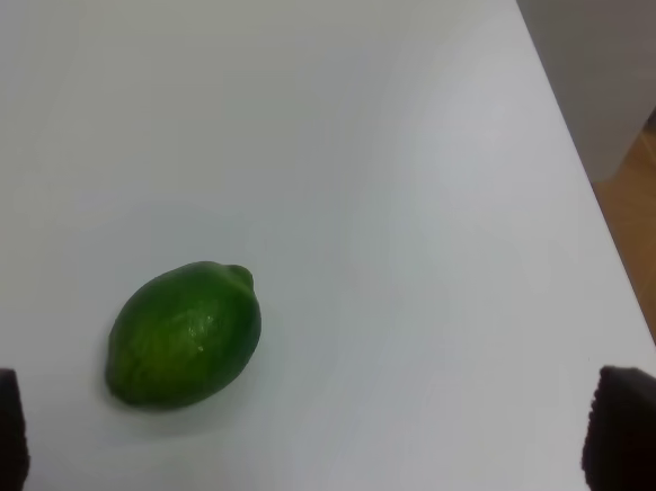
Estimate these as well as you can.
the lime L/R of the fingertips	Left.
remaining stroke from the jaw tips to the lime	19.5 cm.
